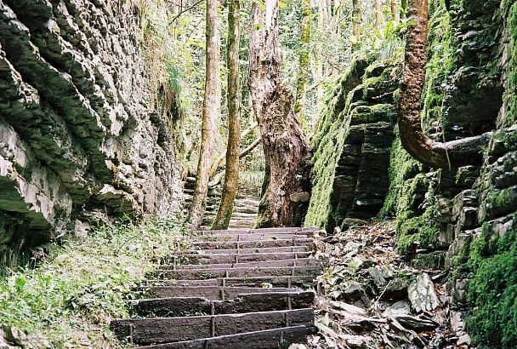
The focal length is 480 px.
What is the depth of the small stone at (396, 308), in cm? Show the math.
Endpoints: (381, 314), (410, 308)
Real span ≈ 32.3 cm
Apparent span = √((410 - 381)² + (314 - 308)²) = 30 px
Distance = focal length · real span / apparent span = 480 · 32.3 / 30 = 516.8 cm
